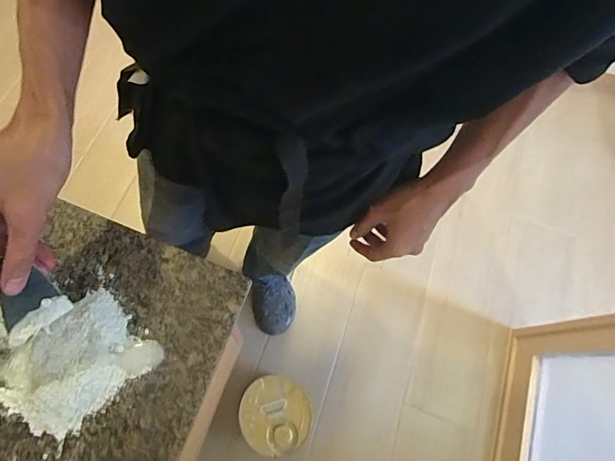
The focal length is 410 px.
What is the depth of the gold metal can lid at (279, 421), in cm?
94.3
